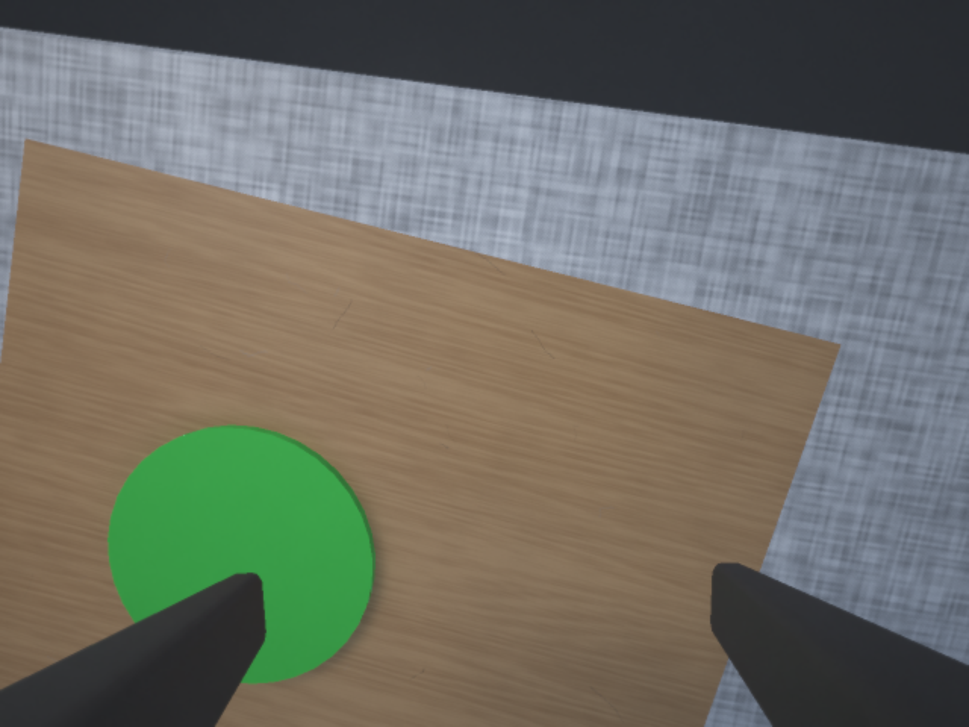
Prompt: Say how far the tool tip is from the coaster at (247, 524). Report lengths in metres. Digits only.
Response: 0.117

Prompt: Say how far the tool tip is from point (953, 597). Report lengths in metres. Digits only.
Response: 0.182

Prompt: Say how far the tool tip is from point (370, 424). Report lengths in metres. Digits only.
Response: 0.089

Prompt: Say how far the tool tip is from point (283, 497). Report lengths in metres. Digits only.
Response: 0.105

